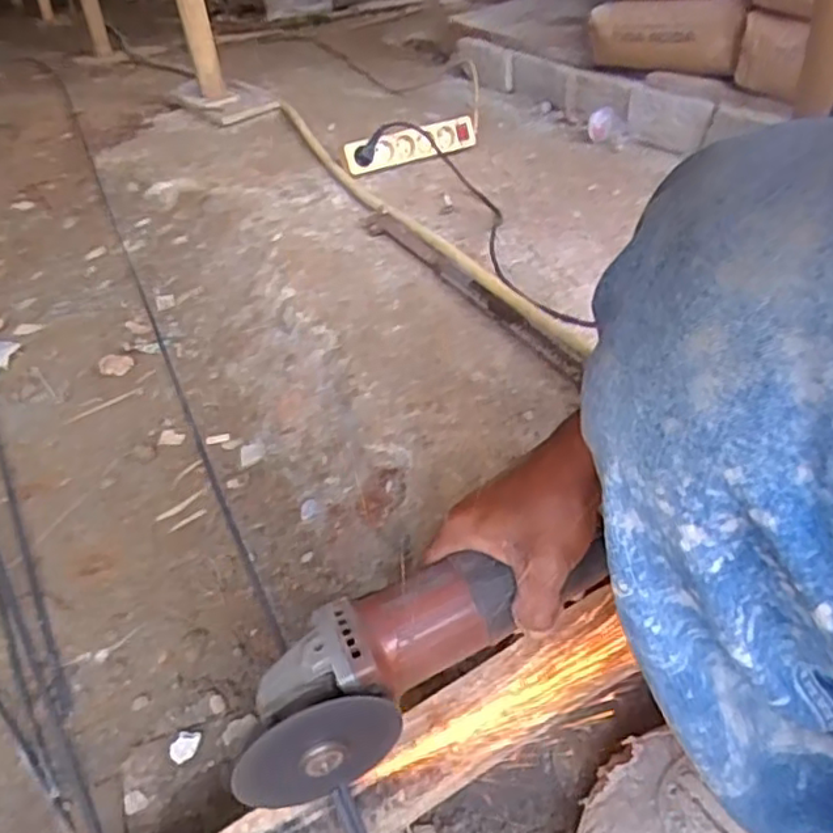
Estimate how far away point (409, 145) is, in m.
1.438
